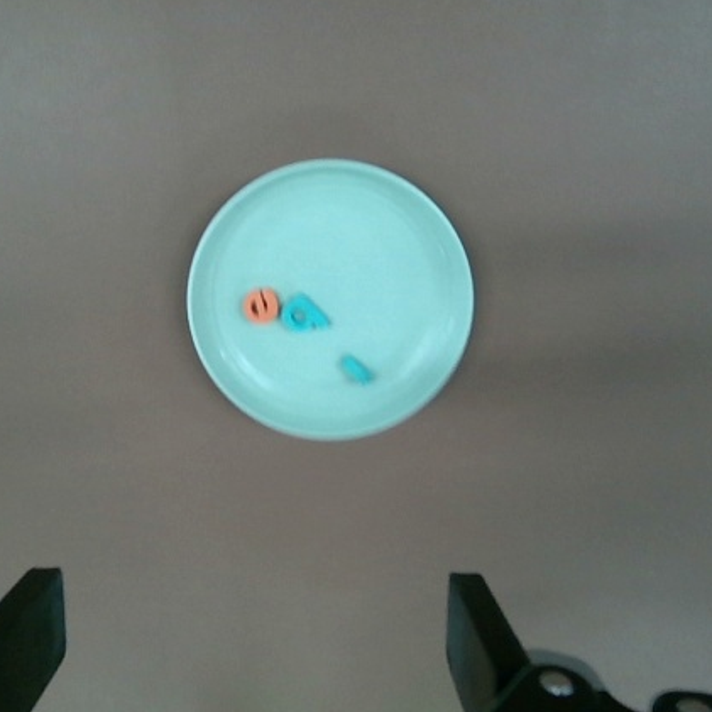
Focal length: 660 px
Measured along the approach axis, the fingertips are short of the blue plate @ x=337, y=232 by 31 cm.
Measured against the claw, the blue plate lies right.
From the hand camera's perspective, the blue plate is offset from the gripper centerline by 11 cm up.
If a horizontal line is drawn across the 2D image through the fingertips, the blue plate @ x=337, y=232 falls above it.
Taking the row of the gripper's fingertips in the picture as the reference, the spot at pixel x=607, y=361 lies above it.
